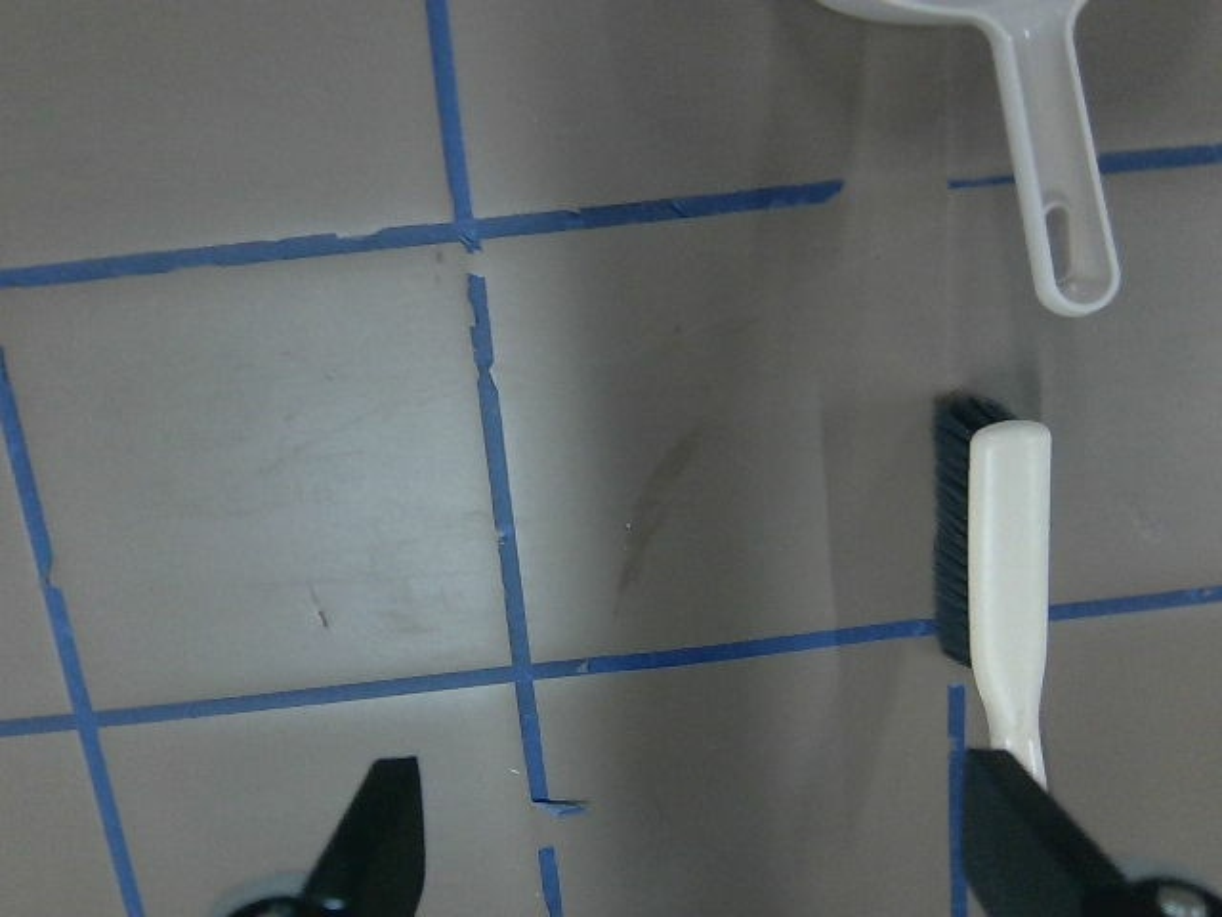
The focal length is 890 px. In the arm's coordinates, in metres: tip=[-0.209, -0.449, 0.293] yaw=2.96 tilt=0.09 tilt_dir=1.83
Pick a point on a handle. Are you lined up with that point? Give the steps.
Handle: at (1075, 268)
Where the gripper would land: (619, 456)
Gap right in the image: about 0.189 m
Gap up in the image: about 0.090 m
Image right, in the arm's axes = (cos(yaw), sin(yaw)) = (cos(2.96), sin(2.96)) = (-0.984, 0.181)
Image up, in the arm's axes = (-sin(yaw), cos(yaw)) = (-0.181, -0.984)
Move = gap right * image right + gap up * image up = 0.189 * (-0.984, 0.181) + 0.090 * (-0.181, -0.984) = (-0.202, -0.054) m
Target = tip + move = (-0.209, -0.449) + (-0.202, -0.054) = (-0.411, -0.503) m
Length of the move = sqrt((-0.202)^2 + (-0.054)^2) = 0.209 m
Lined up (within 0.02 m)? 0.209 >= 0.02, so no
